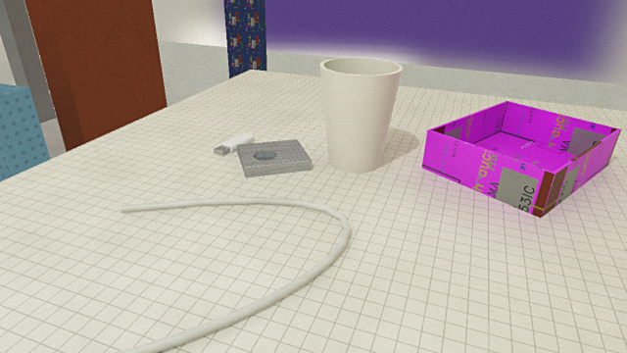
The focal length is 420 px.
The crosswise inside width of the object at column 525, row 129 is 11 centimetres.
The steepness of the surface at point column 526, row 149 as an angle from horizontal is 0°.
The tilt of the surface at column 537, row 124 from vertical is 0°.
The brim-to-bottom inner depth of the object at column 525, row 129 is 4 centimetres.
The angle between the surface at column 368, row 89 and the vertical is 7°.
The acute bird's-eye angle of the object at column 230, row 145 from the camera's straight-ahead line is 30°.
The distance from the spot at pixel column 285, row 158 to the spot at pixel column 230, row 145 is 7 centimetres.
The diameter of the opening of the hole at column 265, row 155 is 2 centimetres.
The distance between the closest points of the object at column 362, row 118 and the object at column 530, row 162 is 4 centimetres.
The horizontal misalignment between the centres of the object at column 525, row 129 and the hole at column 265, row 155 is 25 centimetres.
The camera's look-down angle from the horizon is 27°.
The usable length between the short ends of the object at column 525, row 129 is 15 centimetres.
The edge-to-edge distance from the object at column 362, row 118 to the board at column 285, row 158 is 2 centimetres.
